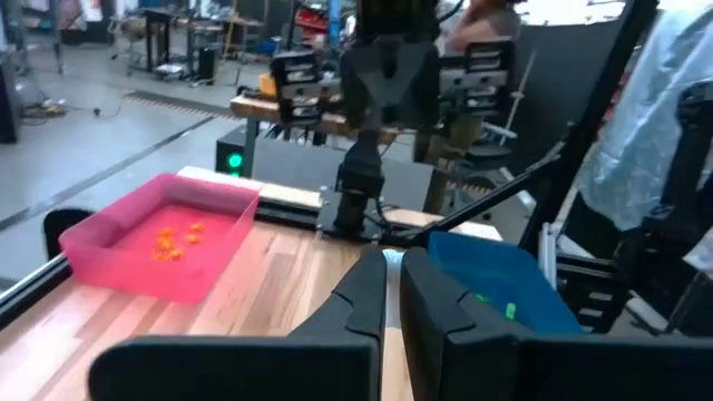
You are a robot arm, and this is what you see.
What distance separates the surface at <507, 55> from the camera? It's roughly 26.6 cm from the lens.
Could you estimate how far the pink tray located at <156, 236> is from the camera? Roughly 58.9 cm.
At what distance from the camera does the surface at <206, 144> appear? About 338.0 cm from the camera.
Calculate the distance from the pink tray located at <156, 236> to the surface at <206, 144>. Close to 306.0 cm.
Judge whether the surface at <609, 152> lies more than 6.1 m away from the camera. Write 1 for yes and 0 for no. 0
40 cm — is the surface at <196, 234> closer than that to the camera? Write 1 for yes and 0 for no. 0
